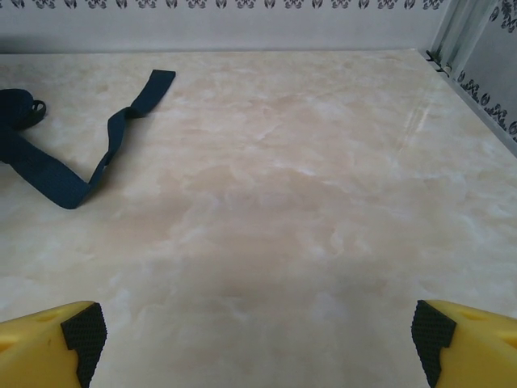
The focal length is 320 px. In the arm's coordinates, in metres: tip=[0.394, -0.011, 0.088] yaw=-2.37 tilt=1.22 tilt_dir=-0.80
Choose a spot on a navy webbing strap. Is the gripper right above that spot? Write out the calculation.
Navy webbing strap: at (42, 170)
Spot straight below the gripper: (259, 386)
Gap right in the picture: about -0.155 m
Gap up in the picture: about 0.132 m
Picture right, in the arm's axes = (cos(yaw), sin(yaw)) = (cos(-2.37), sin(-2.37)) = (-0.717, -0.697)
Picture up, in the arm's axes = (-sin(yaw), cos(yaw)) = (0.697, -0.717)
Move = gap right * picture right + gap up * picture up = -0.155 * (-0.717, -0.697) + 0.132 * (0.697, -0.717) = (0.203, 0.013) m
Goal = tip + move = (0.394, -0.011) + (0.203, 0.013) = (0.597, 0.002) m
Length of the move = sqrt(0.203^2 + 0.013^2) = 0.203 m
Lined up (within 0.02 m)? 0.203 >= 0.02, so no
